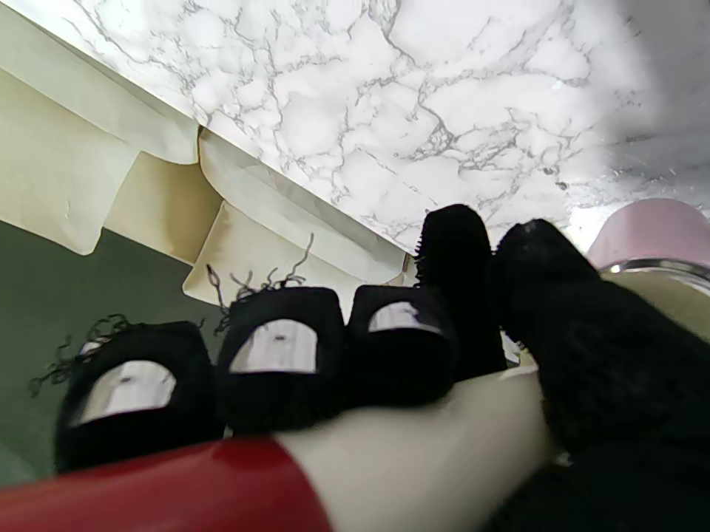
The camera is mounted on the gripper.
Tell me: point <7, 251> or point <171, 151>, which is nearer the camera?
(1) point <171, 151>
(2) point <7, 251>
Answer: 2
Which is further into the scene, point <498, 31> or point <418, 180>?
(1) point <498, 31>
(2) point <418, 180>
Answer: 2
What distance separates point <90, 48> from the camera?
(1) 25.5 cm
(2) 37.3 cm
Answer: 2
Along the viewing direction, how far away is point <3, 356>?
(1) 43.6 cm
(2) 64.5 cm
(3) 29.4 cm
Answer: 1
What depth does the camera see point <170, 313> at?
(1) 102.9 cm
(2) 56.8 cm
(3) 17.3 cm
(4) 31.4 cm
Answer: 2
